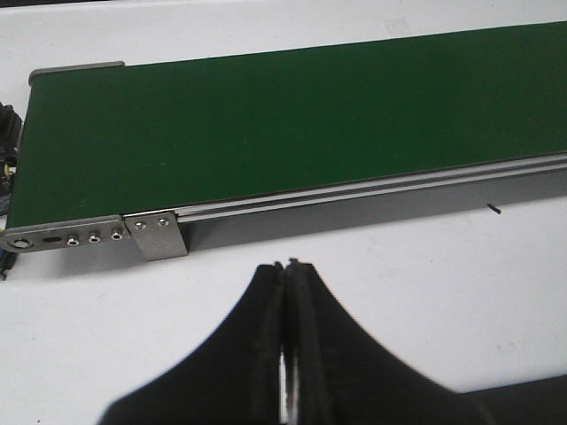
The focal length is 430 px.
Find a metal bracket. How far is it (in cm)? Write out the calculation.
Position in the image: (156, 234)
Endpoints: (134, 238), (180, 231)
Apparent size = sqrt((180 - 134)**2 + (238 - 231)**2) = 47 px
Actual size ~ 3.3 cm
Depth = focal length * actual size / apparent size = 430 * 3.3 / 47 = 30.2 cm
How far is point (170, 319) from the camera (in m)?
0.331
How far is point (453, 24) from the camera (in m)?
0.538
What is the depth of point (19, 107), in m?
0.440
